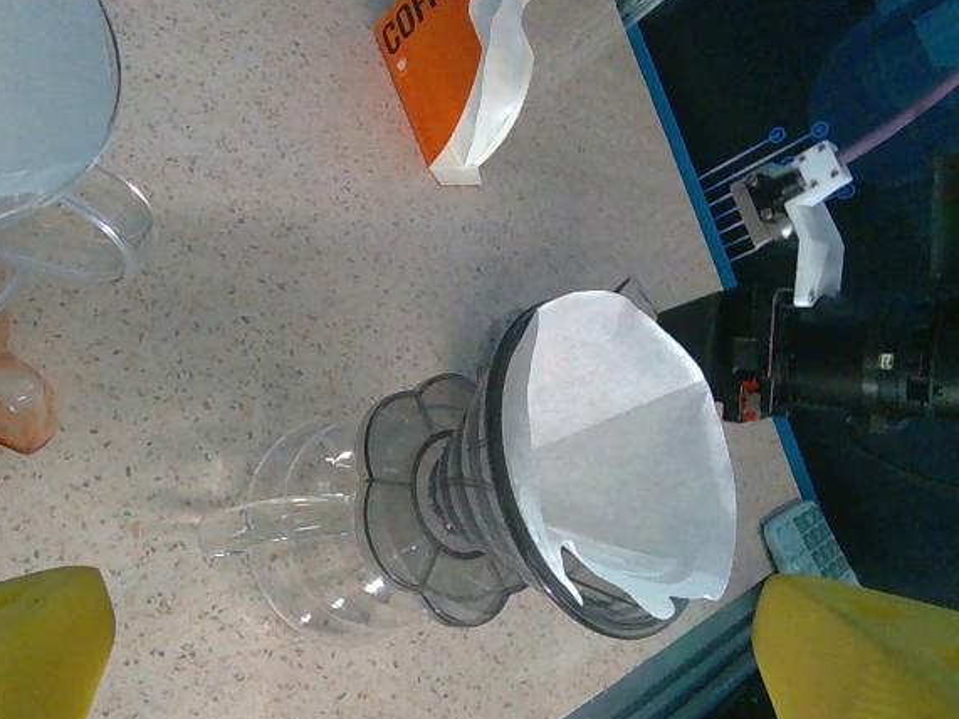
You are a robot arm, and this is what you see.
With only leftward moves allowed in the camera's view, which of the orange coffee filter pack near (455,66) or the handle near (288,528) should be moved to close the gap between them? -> the orange coffee filter pack
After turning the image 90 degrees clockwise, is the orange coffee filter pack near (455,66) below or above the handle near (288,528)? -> below
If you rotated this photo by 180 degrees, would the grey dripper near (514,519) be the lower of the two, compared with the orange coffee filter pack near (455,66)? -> no
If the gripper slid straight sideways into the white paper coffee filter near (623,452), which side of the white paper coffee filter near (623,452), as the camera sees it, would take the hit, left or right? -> left
